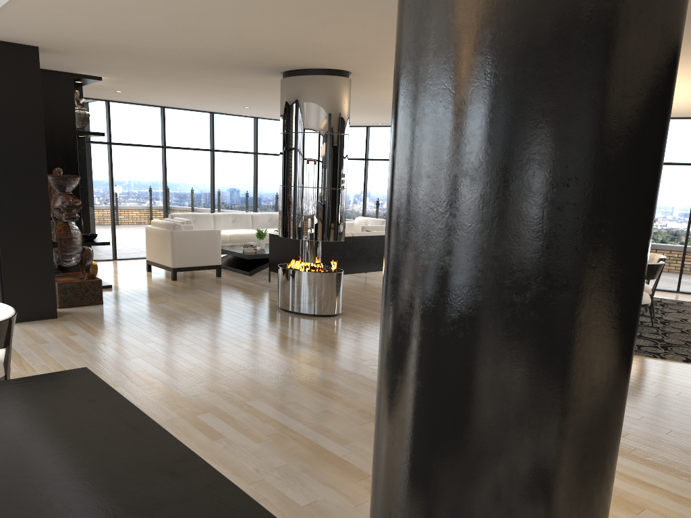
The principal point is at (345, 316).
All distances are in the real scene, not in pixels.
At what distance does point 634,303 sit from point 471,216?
625 mm

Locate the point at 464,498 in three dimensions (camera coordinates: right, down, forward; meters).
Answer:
(0.40, 0.61, 2.00)

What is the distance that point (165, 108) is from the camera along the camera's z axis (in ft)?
35.5

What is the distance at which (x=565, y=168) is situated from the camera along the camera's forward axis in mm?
1732

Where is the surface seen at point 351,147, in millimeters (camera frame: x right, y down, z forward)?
(143, -3763, 13282)

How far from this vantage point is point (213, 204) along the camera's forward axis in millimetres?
11756

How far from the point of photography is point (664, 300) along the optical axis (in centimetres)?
888

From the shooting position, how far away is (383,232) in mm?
9520

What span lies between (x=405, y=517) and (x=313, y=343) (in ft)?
12.6

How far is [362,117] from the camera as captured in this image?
439 inches

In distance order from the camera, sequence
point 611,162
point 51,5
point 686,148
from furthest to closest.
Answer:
point 686,148
point 51,5
point 611,162

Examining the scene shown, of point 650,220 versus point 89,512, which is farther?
point 650,220

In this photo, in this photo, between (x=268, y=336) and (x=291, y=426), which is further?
(x=268, y=336)

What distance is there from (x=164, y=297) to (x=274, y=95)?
337 cm

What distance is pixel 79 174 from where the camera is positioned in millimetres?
8375

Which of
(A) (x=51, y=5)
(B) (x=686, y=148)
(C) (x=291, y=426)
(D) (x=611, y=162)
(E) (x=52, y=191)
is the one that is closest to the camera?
(D) (x=611, y=162)

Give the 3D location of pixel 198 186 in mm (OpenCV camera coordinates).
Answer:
(-2854, -2509, 11531)

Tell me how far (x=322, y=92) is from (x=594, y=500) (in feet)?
17.9

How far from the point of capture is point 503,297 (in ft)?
6.00

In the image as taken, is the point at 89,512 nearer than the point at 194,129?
Yes

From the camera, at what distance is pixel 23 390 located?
144cm

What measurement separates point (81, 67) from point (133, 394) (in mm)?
4574

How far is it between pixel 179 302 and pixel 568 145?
6383 mm
